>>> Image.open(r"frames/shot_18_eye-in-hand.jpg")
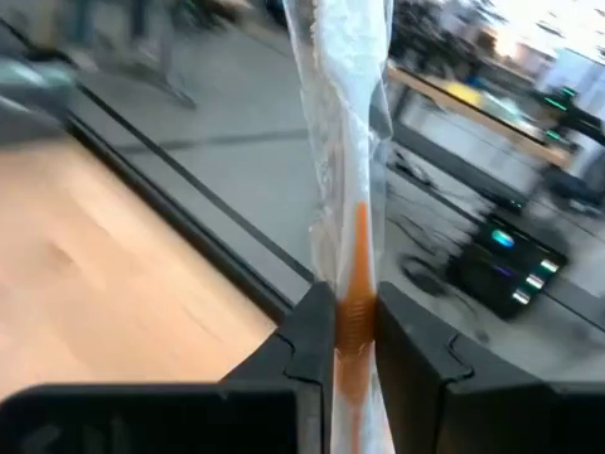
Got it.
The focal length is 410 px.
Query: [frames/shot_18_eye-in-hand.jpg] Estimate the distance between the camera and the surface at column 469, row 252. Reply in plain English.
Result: Its depth is about 2.28 meters.
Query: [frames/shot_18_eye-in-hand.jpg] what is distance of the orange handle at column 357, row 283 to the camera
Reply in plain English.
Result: The depth is 0.09 meters.
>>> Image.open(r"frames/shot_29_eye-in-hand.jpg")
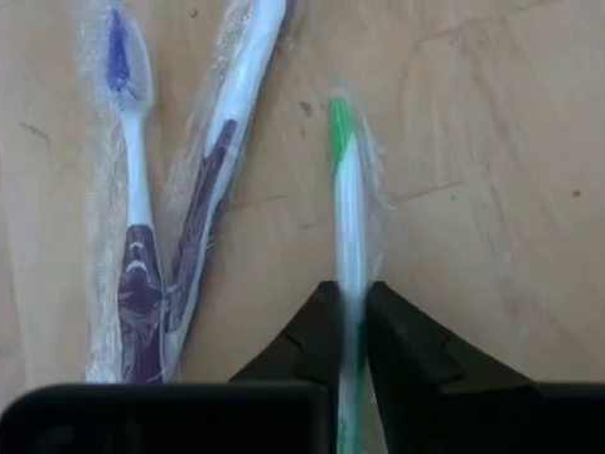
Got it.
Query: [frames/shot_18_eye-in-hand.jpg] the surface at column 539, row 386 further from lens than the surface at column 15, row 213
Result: no
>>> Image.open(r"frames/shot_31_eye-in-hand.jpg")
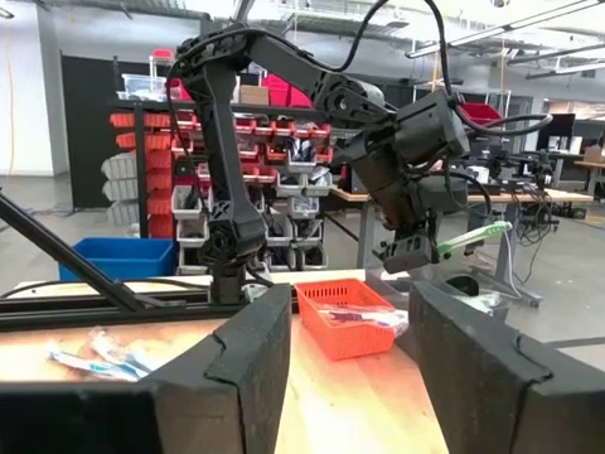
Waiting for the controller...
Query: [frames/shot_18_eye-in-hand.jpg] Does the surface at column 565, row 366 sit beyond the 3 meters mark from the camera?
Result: no
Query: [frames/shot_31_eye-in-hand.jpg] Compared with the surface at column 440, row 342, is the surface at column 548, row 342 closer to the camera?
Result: no
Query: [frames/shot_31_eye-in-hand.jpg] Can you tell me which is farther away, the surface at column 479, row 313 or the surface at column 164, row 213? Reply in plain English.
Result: The farther one is the surface at column 164, row 213.
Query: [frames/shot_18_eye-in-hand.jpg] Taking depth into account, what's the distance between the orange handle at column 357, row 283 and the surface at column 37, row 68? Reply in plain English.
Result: It comes to 0.54 meters.
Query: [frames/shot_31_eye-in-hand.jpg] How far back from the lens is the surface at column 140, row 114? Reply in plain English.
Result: 2.48 meters.
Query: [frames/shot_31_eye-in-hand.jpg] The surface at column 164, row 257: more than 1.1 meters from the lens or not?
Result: yes
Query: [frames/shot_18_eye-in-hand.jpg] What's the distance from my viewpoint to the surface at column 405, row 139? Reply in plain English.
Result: It's roughly 2.73 meters from the lens.
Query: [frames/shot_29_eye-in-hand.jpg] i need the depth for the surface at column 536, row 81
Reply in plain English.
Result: It's about 0.10 meters away.
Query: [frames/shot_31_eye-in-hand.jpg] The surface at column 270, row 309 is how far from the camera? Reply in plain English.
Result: I'd say 0.09 meters.
